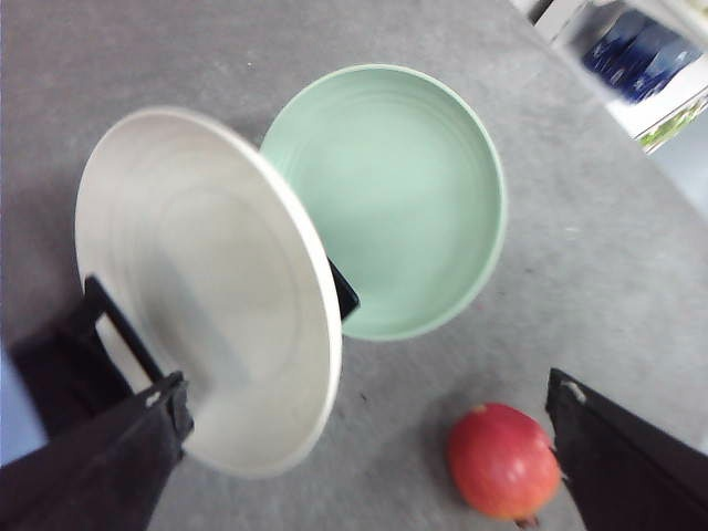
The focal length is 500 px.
Which is closest to the camera between pixel (215, 482) and pixel (300, 137)?

pixel (215, 482)

Tell me if pixel (495, 361) is nearer to the camera than 1100 millimetres.

yes

In the actual world, pixel (254, 168) is how far from pixel (300, 137)? Roughly is fine.

~175 millimetres

